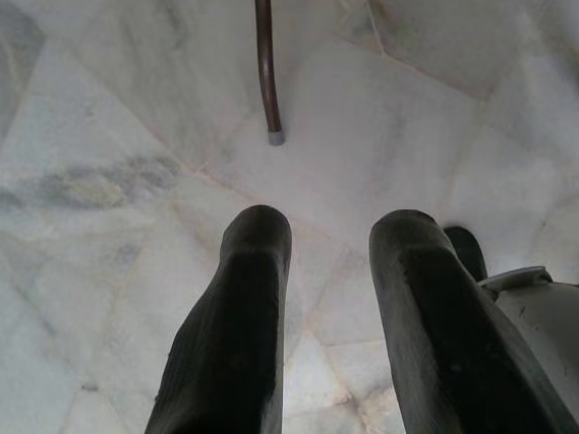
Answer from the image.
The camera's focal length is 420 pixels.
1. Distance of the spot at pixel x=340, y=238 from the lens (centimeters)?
Roughly 55.6 cm.
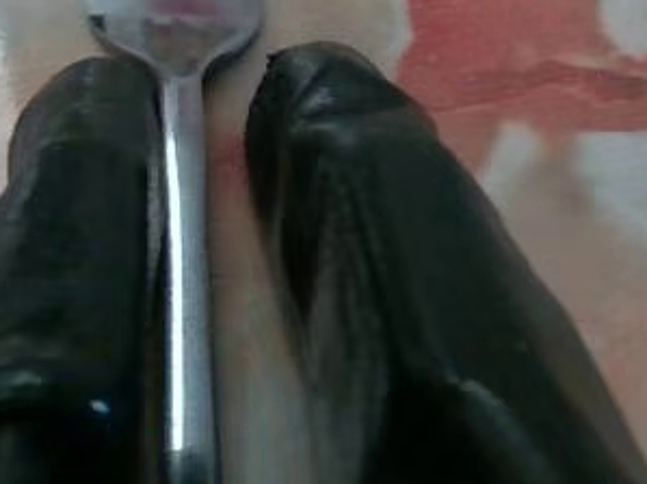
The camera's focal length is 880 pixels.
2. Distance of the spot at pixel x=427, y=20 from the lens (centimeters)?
Roughly 11.9 cm.
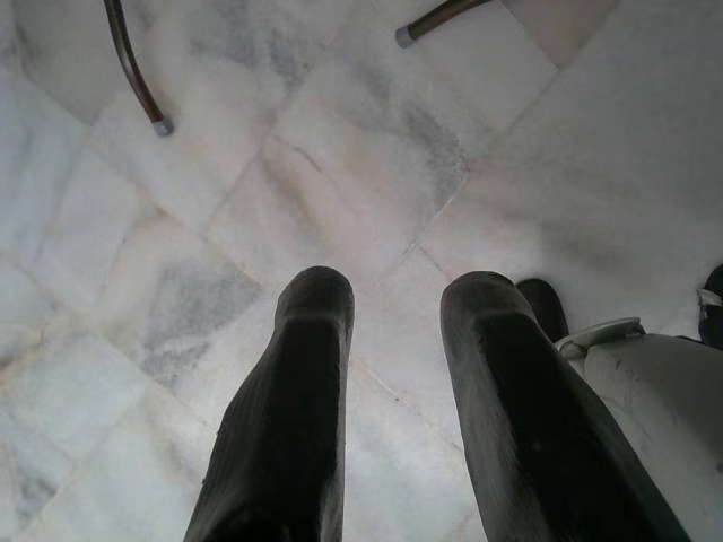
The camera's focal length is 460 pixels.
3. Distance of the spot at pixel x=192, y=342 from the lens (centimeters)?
Roughly 65.7 cm.
